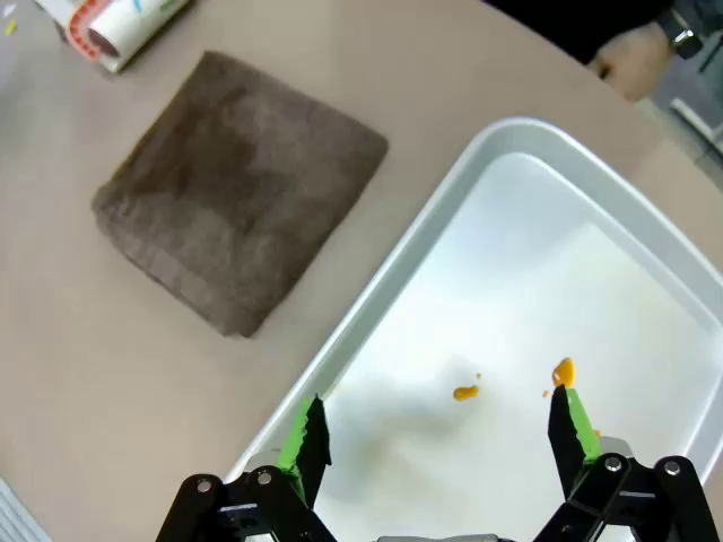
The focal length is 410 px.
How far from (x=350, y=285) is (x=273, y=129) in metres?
0.118

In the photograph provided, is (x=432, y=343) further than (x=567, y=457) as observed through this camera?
Yes

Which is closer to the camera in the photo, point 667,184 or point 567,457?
point 567,457

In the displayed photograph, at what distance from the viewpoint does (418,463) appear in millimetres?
232

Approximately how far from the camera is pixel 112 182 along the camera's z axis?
25.6 cm

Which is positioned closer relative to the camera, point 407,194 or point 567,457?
point 567,457

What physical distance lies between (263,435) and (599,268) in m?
0.238

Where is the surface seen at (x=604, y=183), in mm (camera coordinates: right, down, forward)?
(170, -68, 240)

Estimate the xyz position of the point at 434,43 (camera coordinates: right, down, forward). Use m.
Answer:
(0.061, -0.186, 0.279)

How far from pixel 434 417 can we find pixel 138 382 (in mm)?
193

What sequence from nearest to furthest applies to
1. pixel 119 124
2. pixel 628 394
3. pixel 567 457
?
1. pixel 567 457
2. pixel 628 394
3. pixel 119 124

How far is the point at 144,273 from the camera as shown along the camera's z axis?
0.841ft

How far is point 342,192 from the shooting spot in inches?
10.09

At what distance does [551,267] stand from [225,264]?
0.207m

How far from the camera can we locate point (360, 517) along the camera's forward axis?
227 mm

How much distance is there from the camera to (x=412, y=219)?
0.839ft

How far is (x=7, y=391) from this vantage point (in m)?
0.245

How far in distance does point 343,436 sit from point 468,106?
23.7 cm

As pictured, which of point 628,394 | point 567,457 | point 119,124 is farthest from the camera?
point 119,124

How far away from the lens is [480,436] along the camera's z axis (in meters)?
0.233

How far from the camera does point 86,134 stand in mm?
277

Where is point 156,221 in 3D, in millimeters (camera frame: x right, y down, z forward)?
(-129, -40, 245)

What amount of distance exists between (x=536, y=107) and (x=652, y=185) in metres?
0.112
